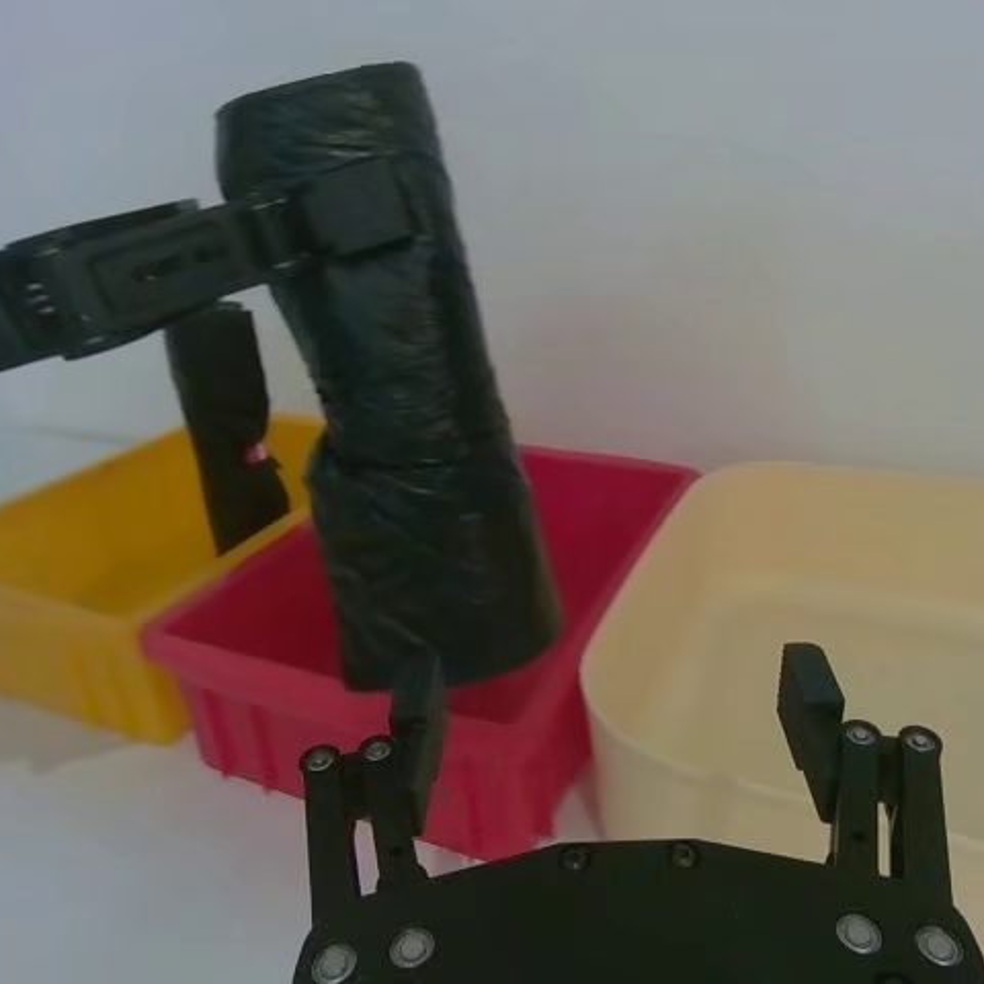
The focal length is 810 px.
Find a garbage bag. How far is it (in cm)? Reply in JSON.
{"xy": [431, 542], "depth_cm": 21.8}
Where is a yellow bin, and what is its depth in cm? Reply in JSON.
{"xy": [11, 620], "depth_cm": 35.1}
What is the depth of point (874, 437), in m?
0.49
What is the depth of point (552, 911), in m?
0.10
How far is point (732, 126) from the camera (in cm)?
44.7
